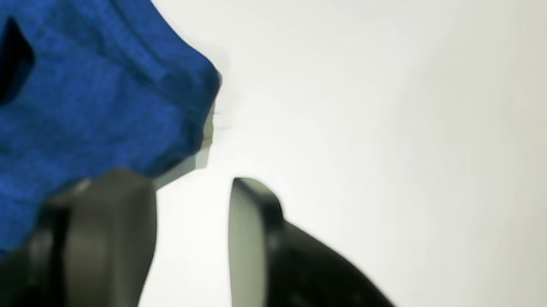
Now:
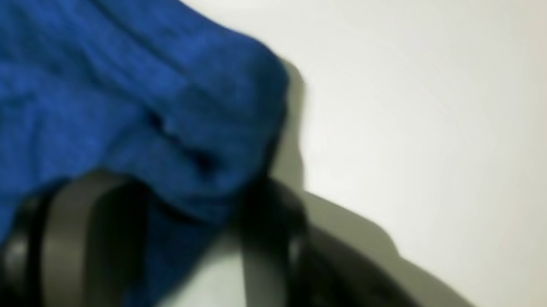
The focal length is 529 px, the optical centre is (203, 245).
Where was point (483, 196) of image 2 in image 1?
[321, 135]
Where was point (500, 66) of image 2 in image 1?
[341, 73]
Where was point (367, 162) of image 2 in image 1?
[267, 111]
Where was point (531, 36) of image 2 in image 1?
[357, 61]
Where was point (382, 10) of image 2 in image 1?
[291, 36]
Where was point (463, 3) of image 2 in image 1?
[330, 40]
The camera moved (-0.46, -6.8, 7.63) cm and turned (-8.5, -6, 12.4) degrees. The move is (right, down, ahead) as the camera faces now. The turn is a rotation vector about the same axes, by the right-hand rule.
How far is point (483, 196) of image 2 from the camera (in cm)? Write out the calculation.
Same point in image 1: (321, 135)
Lens distortion: small
Without the rotation = (321, 135) rotated by (8.5, 6, -12.4) degrees = (350, 15)
Shift in y = 15 - 196 = -181 px
Pixels from centre = 15 - 245 = -230 px
Depth = (focal length * move down - pixels from centre * move ahead) / shift = (529 * (-6.8) - (-230) * 7.63) / (-181) = (-3597.2 - (-1754.9)) / (-181) = -1842.3 / (-181) = 10.2 cm
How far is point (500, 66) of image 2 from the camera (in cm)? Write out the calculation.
Same point in image 1: (341, 73)
Lens distortion: small
Without the rotation = (341, 73) rotated by (8.5, 6, -12.4) degrees = (360, -61)
Shift in x = 360 - 500 = -140 px
Pixels from centre = 360 - 203 = 157 px
Depth = (focal length * move right - pixels from centre * move ahead) / shift = (529 * (-0.46) - 157 * 7.63) / (-140) = (-243.34 - 1197.91) / (-140) = -1441.25 / (-140) = 10.3 cm
